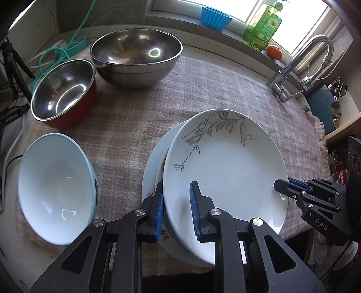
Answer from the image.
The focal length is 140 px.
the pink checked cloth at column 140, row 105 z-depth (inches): 7.9
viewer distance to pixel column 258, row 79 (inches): 16.2
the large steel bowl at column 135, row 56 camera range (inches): 7.6
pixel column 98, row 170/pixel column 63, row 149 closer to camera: pixel column 63, row 149
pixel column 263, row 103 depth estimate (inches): 11.7
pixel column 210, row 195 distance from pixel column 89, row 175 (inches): 5.0
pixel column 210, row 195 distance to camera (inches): 5.9
